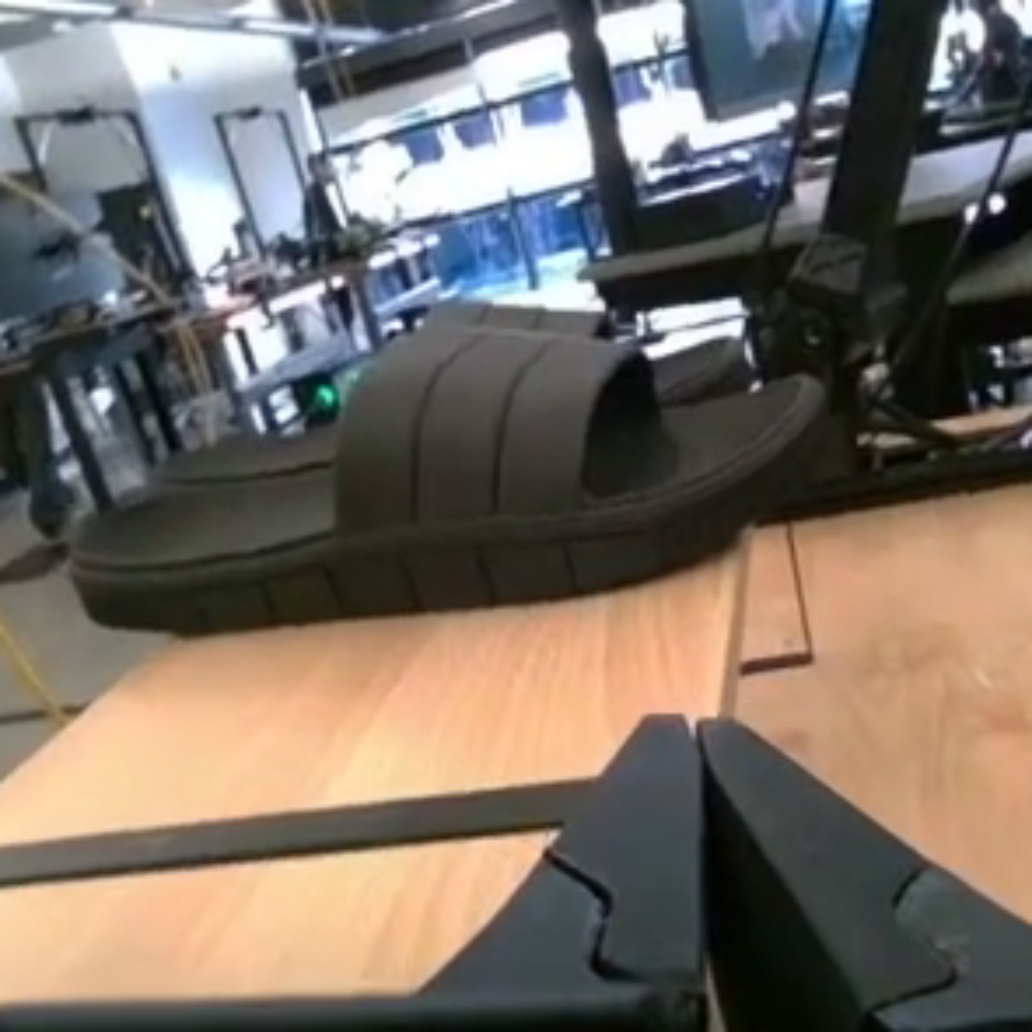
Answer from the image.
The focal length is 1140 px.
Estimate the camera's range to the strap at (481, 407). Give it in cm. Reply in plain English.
Relative to the camera, the strap at (481, 407) sits at a depth of 33.7 cm.
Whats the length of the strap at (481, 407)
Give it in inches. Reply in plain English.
Judging from the image, the strap at (481, 407) is about 4.1 in long.
